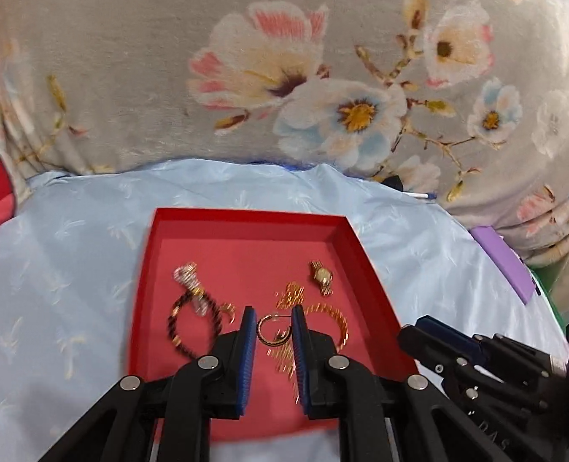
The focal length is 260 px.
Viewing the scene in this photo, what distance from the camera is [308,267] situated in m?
0.321

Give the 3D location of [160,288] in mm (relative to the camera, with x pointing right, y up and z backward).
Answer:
(-132, -60, -247)

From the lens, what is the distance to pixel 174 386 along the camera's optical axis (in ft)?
0.202

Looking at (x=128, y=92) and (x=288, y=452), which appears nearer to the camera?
(x=288, y=452)

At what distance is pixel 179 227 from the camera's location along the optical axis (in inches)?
11.56

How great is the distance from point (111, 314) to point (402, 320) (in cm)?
33.5

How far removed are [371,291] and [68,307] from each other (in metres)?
0.334

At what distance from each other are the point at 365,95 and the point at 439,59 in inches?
5.85

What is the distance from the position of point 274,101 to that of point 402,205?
28.7cm

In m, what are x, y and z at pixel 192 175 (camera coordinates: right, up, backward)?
(-0.144, 0.090, -0.386)

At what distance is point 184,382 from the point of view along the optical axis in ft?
0.209

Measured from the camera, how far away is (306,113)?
0.373 meters

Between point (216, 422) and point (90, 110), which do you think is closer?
point (216, 422)

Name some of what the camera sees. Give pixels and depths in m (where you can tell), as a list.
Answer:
- gold chain bracelet (336,317)
- small gold hoop earring (272,330)
- shallow red cardboard tray (245,217): 0.306 m
- dark beaded bracelet (192,321)
- plush grey floral blanket (145,77): 0.273 m
- little gold watch (322,275): 0.299 m

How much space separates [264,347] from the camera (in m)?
0.230

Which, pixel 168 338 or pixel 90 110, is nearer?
pixel 168 338

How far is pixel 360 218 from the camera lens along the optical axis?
0.393 m

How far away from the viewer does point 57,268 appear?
8.37 inches
